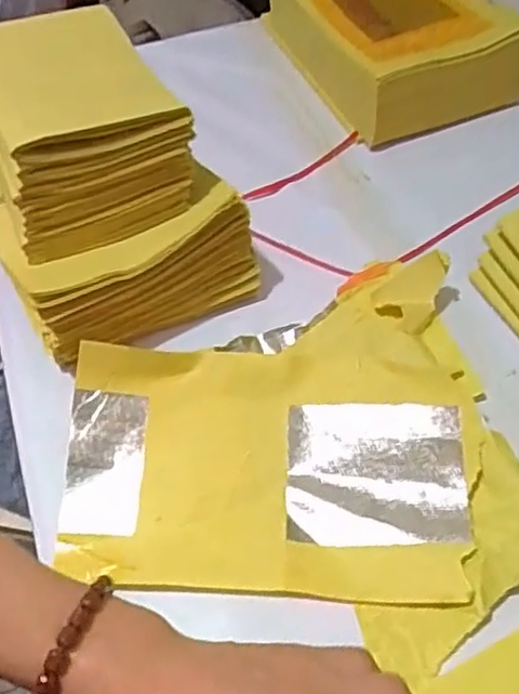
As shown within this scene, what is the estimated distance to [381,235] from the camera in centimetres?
67.6

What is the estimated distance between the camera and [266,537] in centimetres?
44.6

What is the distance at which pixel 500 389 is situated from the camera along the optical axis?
1.689ft

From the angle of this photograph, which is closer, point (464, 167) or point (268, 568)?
point (268, 568)

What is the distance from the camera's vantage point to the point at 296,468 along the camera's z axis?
1.547ft

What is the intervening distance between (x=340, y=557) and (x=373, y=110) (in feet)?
1.277

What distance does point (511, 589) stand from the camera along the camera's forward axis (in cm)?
42.3

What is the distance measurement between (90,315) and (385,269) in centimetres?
22.2

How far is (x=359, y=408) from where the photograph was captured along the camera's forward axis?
1.596ft

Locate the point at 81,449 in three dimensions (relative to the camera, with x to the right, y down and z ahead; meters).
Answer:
(-0.116, 0.067, 0.473)

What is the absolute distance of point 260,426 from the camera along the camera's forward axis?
484 millimetres

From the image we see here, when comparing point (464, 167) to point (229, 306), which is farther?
point (464, 167)

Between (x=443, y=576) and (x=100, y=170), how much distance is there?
0.319 metres

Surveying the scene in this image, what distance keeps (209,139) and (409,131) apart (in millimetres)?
199

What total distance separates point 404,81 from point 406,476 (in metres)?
0.355

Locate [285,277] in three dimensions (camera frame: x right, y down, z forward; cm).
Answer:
(2.1, -5.5, 58.1)

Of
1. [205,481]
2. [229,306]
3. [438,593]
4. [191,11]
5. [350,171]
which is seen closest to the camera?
[438,593]

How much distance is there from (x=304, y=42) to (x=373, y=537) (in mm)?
489

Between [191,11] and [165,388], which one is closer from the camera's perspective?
[165,388]

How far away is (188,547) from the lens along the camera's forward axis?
44.2 cm

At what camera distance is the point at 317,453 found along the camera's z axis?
1.558ft

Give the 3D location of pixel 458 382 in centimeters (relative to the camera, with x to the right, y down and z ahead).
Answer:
(13.5, 2.4, 49.9)

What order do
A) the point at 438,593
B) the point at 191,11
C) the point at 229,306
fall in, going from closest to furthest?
the point at 438,593 < the point at 229,306 < the point at 191,11
